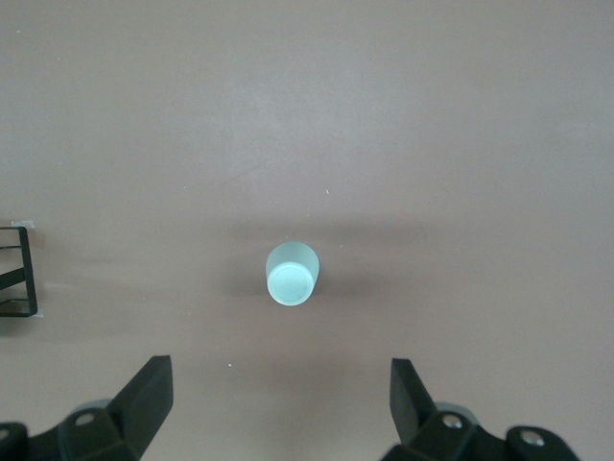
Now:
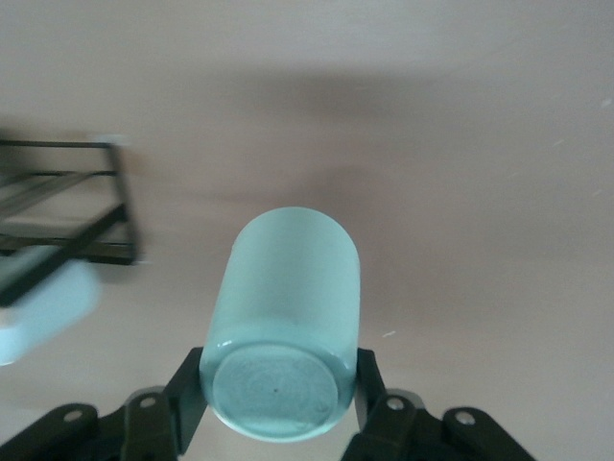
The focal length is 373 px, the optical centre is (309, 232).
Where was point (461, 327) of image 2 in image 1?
[279, 360]
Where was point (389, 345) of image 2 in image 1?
[228, 379]
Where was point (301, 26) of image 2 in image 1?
[145, 157]
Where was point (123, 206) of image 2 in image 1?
[24, 270]
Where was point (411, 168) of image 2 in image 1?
[220, 239]
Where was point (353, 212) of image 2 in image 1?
[187, 270]
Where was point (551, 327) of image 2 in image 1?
[343, 356]
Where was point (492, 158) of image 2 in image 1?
[270, 231]
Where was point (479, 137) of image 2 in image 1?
[259, 218]
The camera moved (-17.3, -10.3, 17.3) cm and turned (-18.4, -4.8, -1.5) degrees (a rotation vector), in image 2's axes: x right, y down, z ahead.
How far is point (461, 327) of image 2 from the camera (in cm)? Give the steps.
Match in image 1: (279, 360)
Lens distortion: small
Corrected for the turn = (279, 360) rotated by (18.4, 4.8, 1.5) degrees = (310, 235)
Parallax in x = 310 - 461 = -151 px
Pixels from centre = 310 - 309 = 1 px
Depth = (focal length * move right - pixels from centre * move ahead) / parallax = (373 * (-17.3) - 1 * 17.3) / (-151) = (-6452.9 - 17.3) / (-151) = -6470.2 / (-151) = 42.8 cm
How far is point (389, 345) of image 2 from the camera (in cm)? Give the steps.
Match in image 1: (228, 379)
Lens distortion: small
Corrected for the turn = (228, 379) rotated by (18.4, 4.8, 1.5) degrees = (263, 250)
Parallax in x = 263 - 389 = -126 px
Pixels from centre = 263 - 309 = -46 px
Depth = (focal length * move right - pixels from centre * move ahead) / parallax = (373 * (-17.3) - (-46) * 17.3) / (-126) = (-6452.9 - (-795.8)) / (-126) = -5657.1 / (-126) = 44.9 cm
